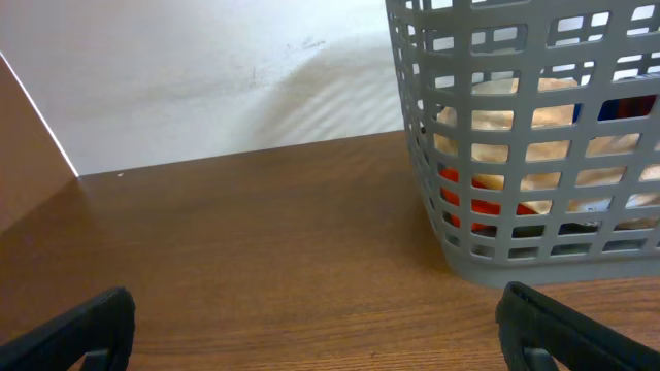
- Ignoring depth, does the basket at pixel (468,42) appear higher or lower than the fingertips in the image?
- Higher
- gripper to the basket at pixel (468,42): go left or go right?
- Right
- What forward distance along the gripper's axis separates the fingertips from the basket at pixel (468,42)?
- Around 12.5 centimetres
